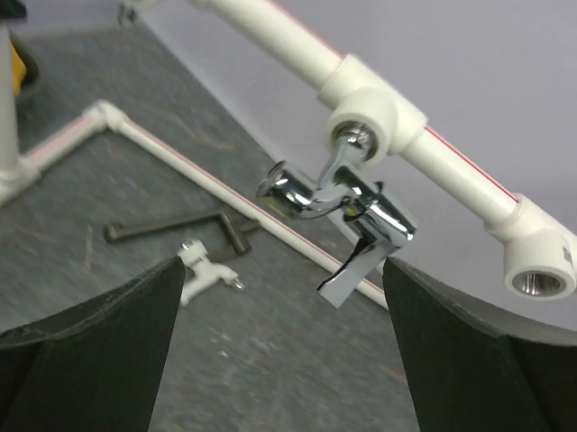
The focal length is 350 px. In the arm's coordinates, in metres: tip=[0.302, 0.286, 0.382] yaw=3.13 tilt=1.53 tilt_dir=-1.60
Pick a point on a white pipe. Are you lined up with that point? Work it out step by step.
White pipe: at (271, 27)
Going straight down, the gripper lands at: (143, 407)
Offset right in the image ~ -0.022 m, after correcting for the viewing angle (in raw pixels, the point is right of the landing spot)
Offset up in the image ~ 0.137 m
Image right, in the arm's axes = (cos(yaw), sin(yaw)) = (cos(3.13), sin(3.13)) = (-1.000, 0.012)
Image up, in the arm's axes = (-sin(yaw), cos(yaw)) = (-0.012, -1.000)
Move = offset right * image right + offset up * image up = -0.022 * (-1.000, 0.012) + 0.137 * (-0.012, -1.000) = (0.020, -0.137) m
Target = tip + move = (0.302, 0.286) + (0.020, -0.137) = (0.322, 0.149) m
Distance to move = sqrt(0.020**2 + (-0.137)**2) = 0.138 m
Lined up (within 0.02 m)? 0.138 >= 0.02, so no
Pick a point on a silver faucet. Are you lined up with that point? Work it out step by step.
Silver faucet: at (377, 216)
Going straight down, the gripper lands at: (143, 407)
Offset right in the image ~ 0.048 m
Offset up in the image ~ 0.034 m
Image right, in the arm's axes = (cos(yaw), sin(yaw)) = (cos(3.13), sin(3.13)) = (-1.000, 0.012)
Image up, in the arm's axes = (-sin(yaw), cos(yaw)) = (-0.012, -1.000)
Move = offset right * image right + offset up * image up = 0.048 * (-1.000, 0.012) + 0.034 * (-0.012, -1.000) = (-0.048, -0.033) m
Target = tip + move = (0.302, 0.286) + (-0.048, -0.033) = (0.254, 0.253) m
Distance to move = sqrt((-0.048)**2 + (-0.033)**2) = 0.058 m
Lined up (within 0.02 m)? 0.058 >= 0.02, so no
